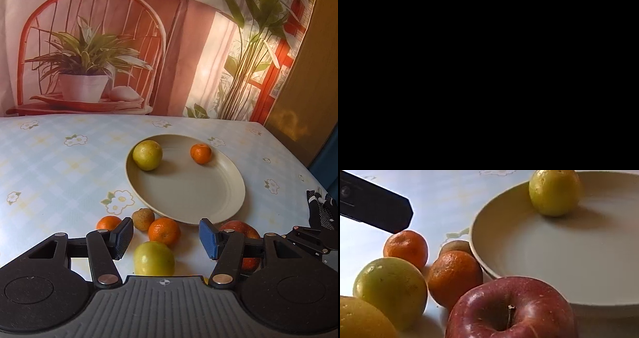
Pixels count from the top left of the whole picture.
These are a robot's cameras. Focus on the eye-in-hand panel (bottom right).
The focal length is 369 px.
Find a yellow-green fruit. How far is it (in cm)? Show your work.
Position in the image: (554, 189)
Edges: (529, 197), (580, 182)
Apparent size = √((580 − 529)² + (197 − 182)²) = 53 px
True size ≈ 4.5 cm
Distance from the camera = focal length × true size / apparent size = 369 × 4.5 / 53 = 31.3 cm
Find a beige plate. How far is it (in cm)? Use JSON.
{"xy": [602, 259], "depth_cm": 26.6}
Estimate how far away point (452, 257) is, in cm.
23.8
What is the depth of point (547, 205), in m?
0.306
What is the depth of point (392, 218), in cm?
17.0
